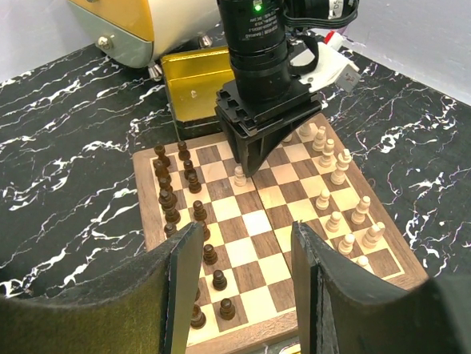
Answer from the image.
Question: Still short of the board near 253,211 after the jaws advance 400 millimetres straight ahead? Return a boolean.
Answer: False

